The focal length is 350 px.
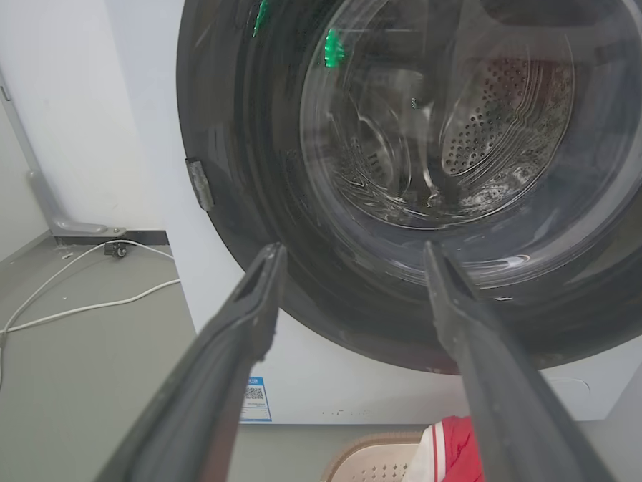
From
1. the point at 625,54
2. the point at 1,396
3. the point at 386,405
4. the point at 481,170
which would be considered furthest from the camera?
the point at 1,396

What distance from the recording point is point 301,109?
32.0cm

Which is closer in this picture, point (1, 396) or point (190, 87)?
point (190, 87)

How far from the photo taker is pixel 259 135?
314mm

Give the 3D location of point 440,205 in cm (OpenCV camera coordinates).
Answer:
(14.1, -4.2, 40.4)

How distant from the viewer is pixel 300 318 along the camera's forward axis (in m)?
0.401

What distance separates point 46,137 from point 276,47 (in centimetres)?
101.0

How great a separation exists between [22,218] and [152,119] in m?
0.967

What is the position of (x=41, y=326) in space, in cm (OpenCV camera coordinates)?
(-64.6, 19.7, 87.2)

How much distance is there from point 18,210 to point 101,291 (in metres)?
0.336

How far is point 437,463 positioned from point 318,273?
0.255 m

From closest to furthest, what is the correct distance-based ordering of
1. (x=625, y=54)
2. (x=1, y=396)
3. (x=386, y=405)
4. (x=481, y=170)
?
(x=625, y=54)
(x=481, y=170)
(x=386, y=405)
(x=1, y=396)

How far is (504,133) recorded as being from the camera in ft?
1.152

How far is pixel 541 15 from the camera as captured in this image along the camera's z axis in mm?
270

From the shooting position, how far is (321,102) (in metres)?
0.326

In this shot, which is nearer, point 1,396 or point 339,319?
point 339,319

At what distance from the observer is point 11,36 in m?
0.869

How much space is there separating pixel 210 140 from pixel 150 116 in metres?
0.068

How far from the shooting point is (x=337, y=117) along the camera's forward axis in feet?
1.122

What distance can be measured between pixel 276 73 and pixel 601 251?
35.9cm

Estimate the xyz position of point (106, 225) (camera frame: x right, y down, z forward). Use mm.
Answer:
(-635, -46, 1110)

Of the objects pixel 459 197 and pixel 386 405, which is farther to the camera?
pixel 386 405

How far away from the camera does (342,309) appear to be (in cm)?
39.0
